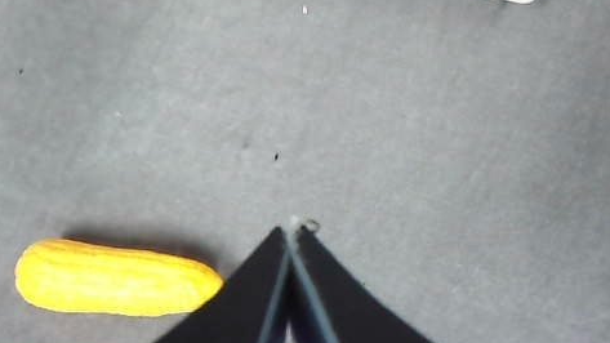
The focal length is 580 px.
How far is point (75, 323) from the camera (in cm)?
39.4
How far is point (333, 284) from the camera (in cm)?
10.1
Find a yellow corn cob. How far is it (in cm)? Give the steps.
Position in the image: (63, 275)
Opposite edges: (114, 312), (122, 249)
Apparent size = sqrt((122 - 114)^2 + (312 - 249)^2) = 64 px
Actual size: about 3.8 cm
Distance = focal length * actual size / apparent size = 580 * 3.8 / 64 = 34.4 cm
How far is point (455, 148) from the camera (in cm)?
39.3
